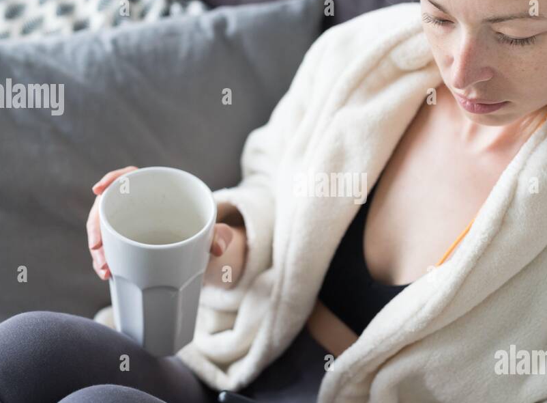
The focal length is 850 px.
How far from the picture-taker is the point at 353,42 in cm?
126

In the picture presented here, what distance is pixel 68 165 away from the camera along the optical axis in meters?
1.32

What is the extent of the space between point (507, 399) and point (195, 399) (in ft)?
1.39

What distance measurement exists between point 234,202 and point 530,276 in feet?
1.45

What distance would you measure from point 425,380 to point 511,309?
149 millimetres

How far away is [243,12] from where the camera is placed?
145 centimetres

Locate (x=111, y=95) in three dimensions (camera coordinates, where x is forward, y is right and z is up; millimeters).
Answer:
(1362, -253, 166)

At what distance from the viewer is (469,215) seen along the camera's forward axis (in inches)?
42.6

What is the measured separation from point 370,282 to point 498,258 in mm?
196

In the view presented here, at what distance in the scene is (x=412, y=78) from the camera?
119 centimetres

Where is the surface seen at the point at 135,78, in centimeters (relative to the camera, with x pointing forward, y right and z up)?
(138, -22, 19)

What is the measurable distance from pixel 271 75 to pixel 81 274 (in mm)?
445

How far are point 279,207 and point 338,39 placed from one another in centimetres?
26

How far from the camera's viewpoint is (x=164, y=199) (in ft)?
3.47

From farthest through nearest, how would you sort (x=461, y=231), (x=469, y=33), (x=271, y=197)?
(x=271, y=197) > (x=461, y=231) > (x=469, y=33)

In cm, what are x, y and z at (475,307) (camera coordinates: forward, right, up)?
(104, 25, -13)

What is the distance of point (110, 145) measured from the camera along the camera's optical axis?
4.43 ft

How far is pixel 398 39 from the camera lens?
1185 mm

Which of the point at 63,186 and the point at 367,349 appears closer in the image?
the point at 367,349

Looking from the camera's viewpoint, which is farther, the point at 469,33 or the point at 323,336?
the point at 323,336

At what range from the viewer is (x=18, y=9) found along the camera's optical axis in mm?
1549

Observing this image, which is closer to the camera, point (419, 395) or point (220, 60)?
point (419, 395)

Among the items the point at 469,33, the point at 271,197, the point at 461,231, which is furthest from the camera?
the point at 271,197
